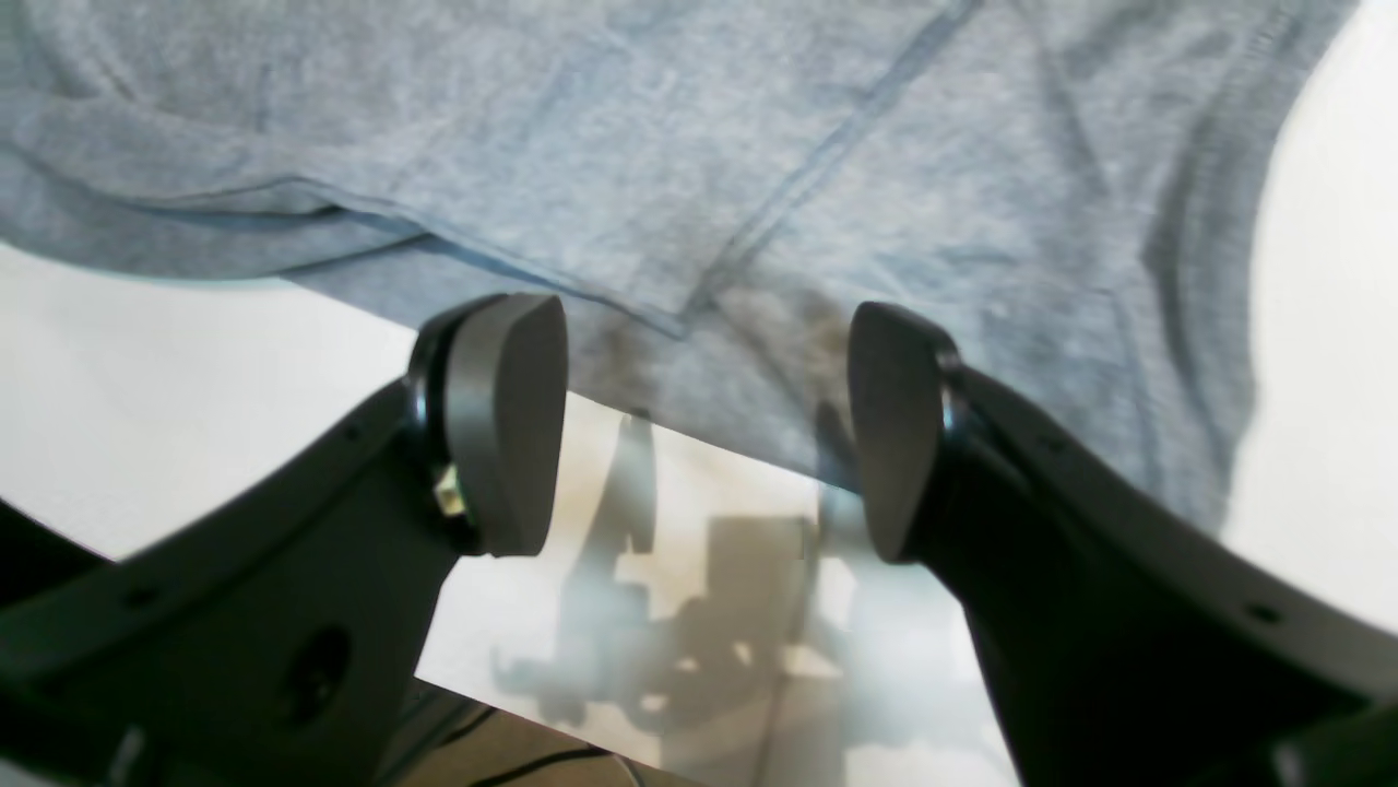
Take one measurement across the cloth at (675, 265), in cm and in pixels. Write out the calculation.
Actual size ≈ 42.0 cm
Edge pixels: (86, 265), (1247, 265)
Size in the image = 1247 - 86 = 1161 px
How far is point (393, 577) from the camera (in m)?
0.077
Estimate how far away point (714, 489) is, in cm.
20.6
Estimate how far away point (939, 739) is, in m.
0.194
